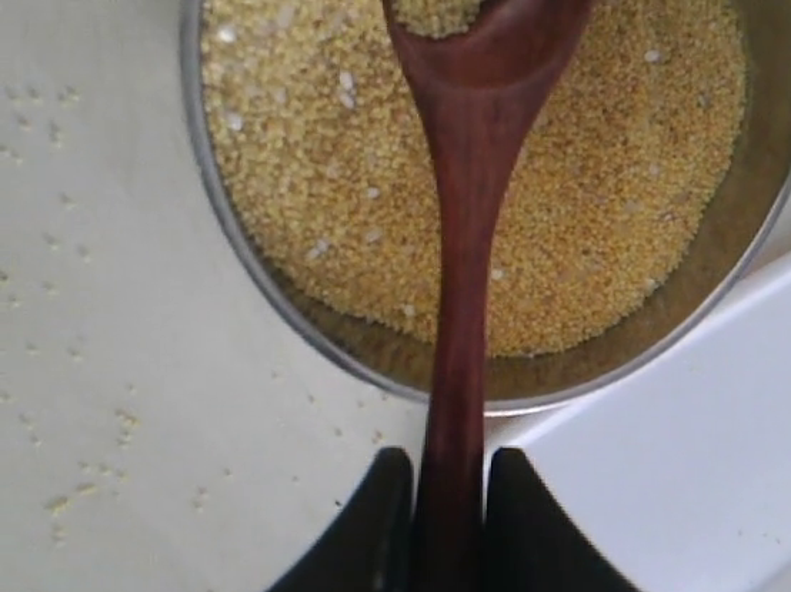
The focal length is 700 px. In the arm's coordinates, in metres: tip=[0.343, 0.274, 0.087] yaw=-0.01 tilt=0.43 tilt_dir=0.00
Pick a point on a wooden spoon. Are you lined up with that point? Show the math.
Wooden spoon: pixel (480, 84)
Where the gripper would land: (310, 317)
Offset right in the picture ≈ 0.011 m
Offset up in the picture ≈ 0.066 m
Picture right, in the arm's axes = (cos(yaw), sin(yaw)) = (cos(-0.01), sin(-0.01)) = (1.000, -0.010)
Picture up, in the arm's axes = (-sin(yaw), cos(yaw)) = (0.010, 1.000)
Move = offset right × picture right + offset up × picture up = 0.011 × (1.000, -0.010) + 0.066 × (0.010, 1.000) = (0.012, 0.066) m
Target = tip + move = (0.343, 0.274) + (0.012, 0.066) = (0.355, 0.340) m
Length of the move = √(0.012² + 0.066²) = 0.067 m
Lined up (within 0.02 m)? 0.067 ≥ 0.02, so no
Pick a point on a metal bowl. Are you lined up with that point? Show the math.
Metal bowl: pixel (788, 32)
Where the gripper would land: (310, 317)
Offset right in the picture ≈ 0.097 m
Offset up in the picture ≈ 0.077 m
Picture right, in the arm's axes = (cos(yaw), sin(yaw)) = (cos(-0.01), sin(-0.01)) = (1.000, -0.010)
Picture up, in the arm's axes = (-sin(yaw), cos(yaw)) = (0.010, 1.000)
Move = offset right × picture right + offset up × picture up = 0.097 × (1.000, -0.010) + 0.077 × (0.010, 1.000) = (0.098, 0.076) m
Target = tip + move = (0.343, 0.274) + (0.098, 0.076) = (0.441, 0.350) m
Length of the move = √(0.098² + 0.076²) = 0.124 m
Lined up (within 0.02 m)? 0.124 ≥ 0.02, so no
